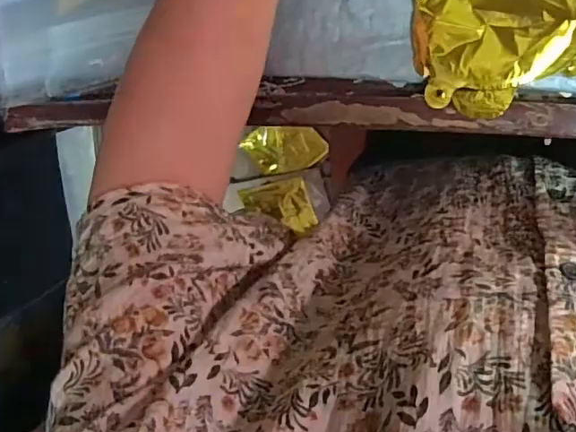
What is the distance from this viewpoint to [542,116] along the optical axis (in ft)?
0.969

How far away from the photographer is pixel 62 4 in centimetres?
40.8

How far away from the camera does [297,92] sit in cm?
36.0

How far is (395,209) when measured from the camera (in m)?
0.371

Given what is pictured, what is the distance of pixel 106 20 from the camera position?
0.401 m

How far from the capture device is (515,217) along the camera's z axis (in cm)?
32.0

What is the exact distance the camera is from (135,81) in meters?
0.278

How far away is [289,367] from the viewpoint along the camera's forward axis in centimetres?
25.7
